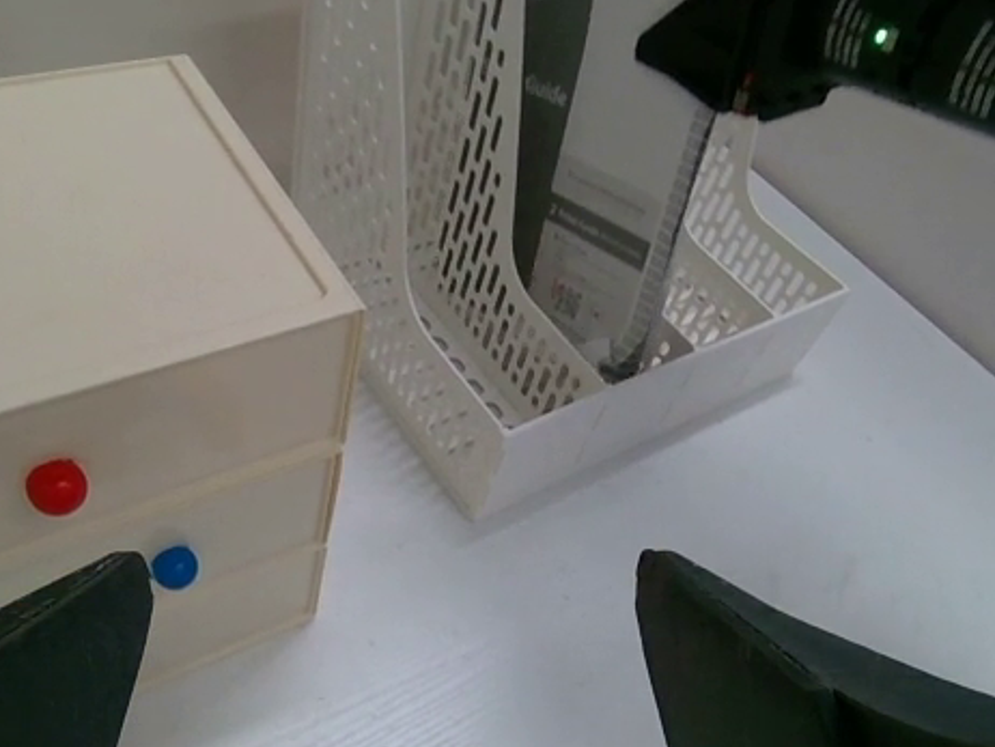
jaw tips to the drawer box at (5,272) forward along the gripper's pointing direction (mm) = 145
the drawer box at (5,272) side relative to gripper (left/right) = left
